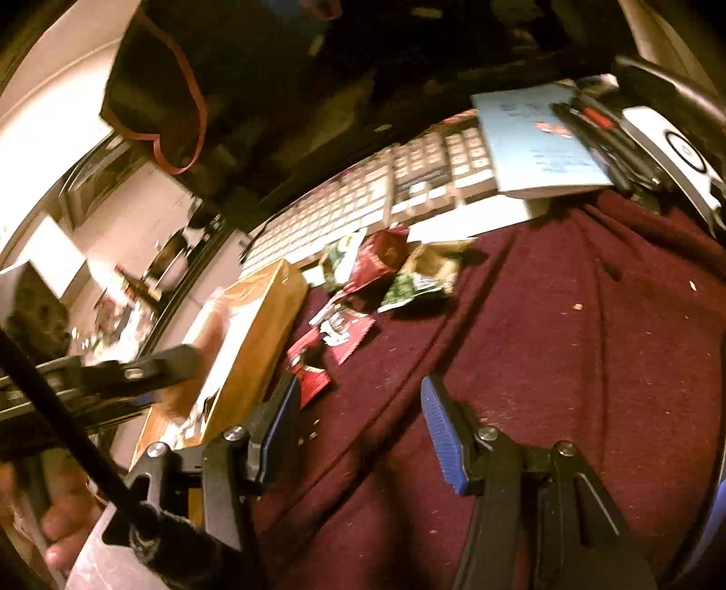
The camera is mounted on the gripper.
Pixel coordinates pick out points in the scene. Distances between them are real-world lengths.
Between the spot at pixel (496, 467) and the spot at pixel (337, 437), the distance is 4.2 inches.
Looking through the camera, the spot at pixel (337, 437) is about 5.8 inches away.
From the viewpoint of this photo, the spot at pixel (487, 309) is 5.4 inches away.
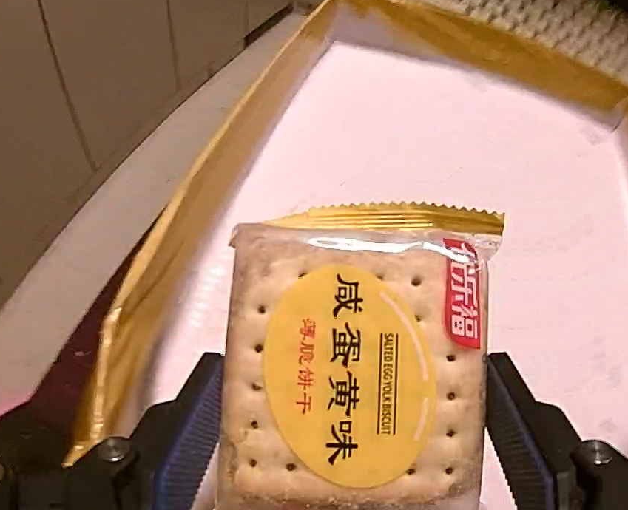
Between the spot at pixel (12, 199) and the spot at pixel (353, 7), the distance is 34.1 inches.
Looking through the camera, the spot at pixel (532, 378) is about 6.5 inches away.
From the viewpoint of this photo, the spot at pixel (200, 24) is 45.7 inches away.
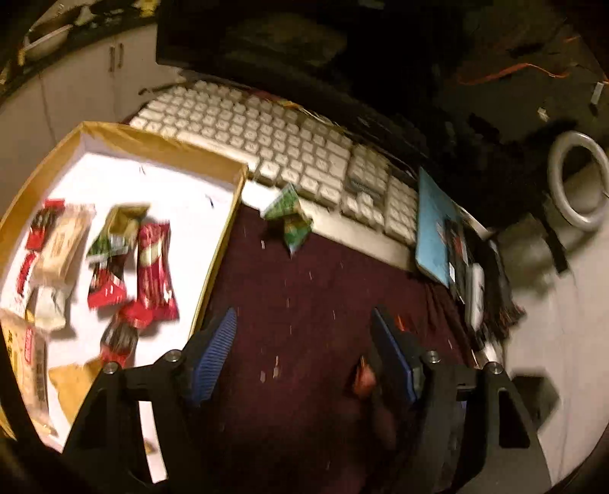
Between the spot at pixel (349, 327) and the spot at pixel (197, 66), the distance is 15.6 inches.
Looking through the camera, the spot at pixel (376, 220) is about 10.4 inches away.
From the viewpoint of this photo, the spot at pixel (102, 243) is 5.2 inches away.
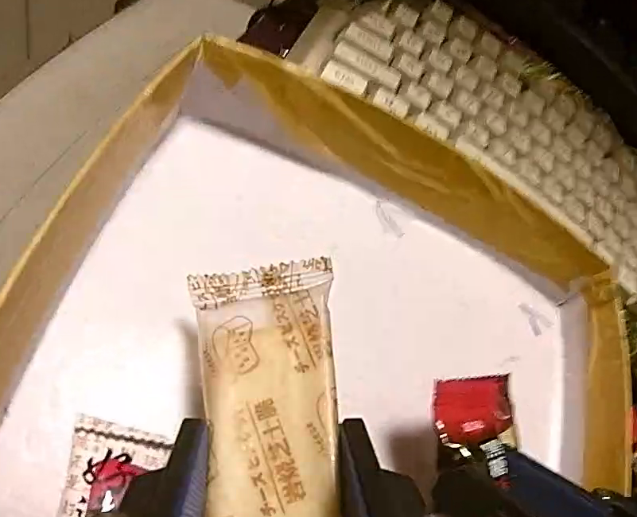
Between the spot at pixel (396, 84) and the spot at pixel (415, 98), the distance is 0.5 inches.
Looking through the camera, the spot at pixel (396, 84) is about 9.3 inches away.
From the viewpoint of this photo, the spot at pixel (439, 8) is 10.7 inches away.
